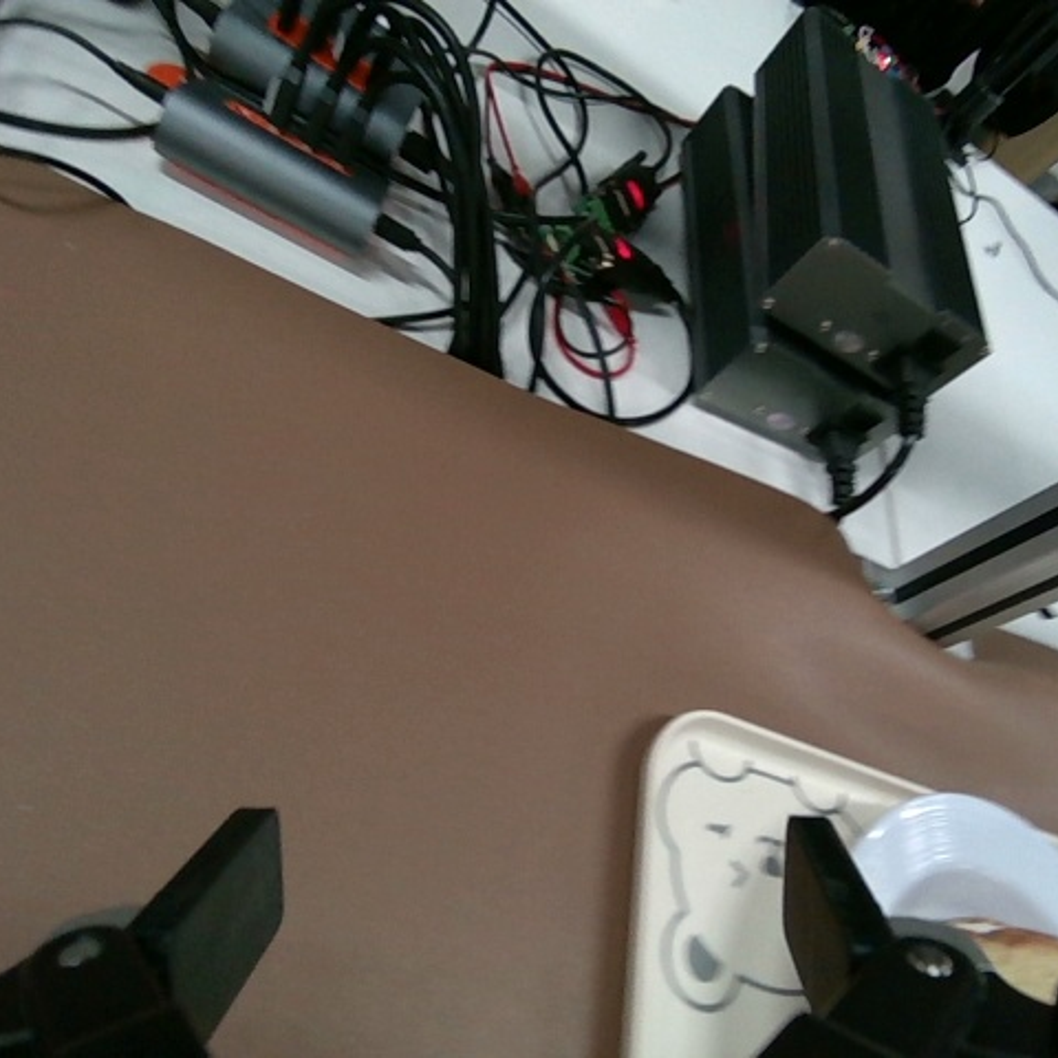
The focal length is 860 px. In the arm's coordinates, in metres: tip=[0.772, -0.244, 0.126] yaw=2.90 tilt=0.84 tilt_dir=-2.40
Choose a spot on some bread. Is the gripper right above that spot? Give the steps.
Bread: pixel (1030, 959)
Spot straight below the gripper: (336, 947)
Error right in the picture ≈ 0.238 m
Error up in the picture ≈ 0.001 m
Picture right, in the arm's axes = (cos(yaw), sin(yaw)) = (cos(2.90), sin(2.90)) = (-0.971, 0.239)
Picture up, in the arm's axes = (-sin(yaw), cos(yaw)) = (-0.239, -0.971)
Move = error right × picture right + error up × picture up = 0.238 × (-0.971, 0.239) + 0.001 × (-0.239, -0.971) = (-0.231, 0.056) m
Target = tip + move = (0.772, -0.244) + (-0.231, 0.056) = (0.541, -0.188) m
Distance to move = √((-0.231)² + 0.056²) = 0.238 m
Lined up (within 0.02 m)? 0.238 ≥ 0.02, so no
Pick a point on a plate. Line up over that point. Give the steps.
Plate: pixel (946, 858)
Spot straight below the gripper: (336, 947)
Error right in the picture ≈ 0.257 m
Error up in the picture ≈ 0.047 m
Picture right, in the arm's axes = (cos(yaw), sin(yaw)) = (cos(2.90), sin(2.90)) = (-0.971, 0.239)
Picture up, in the arm's axes = (-sin(yaw), cos(yaw)) = (-0.239, -0.971)
Move = error right × picture right + error up × picture up = 0.257 × (-0.971, 0.239) + 0.047 × (-0.239, -0.971) = (-0.261, 0.016) m
Target = tip + move = (0.772, -0.244) + (-0.261, 0.016) = (0.511, -0.228) m
Distance to move = √((-0.261)² + 0.016²) = 0.261 m
Lined up to begin with (within 0.02 m)? 0.261 ≥ 0.02, so no
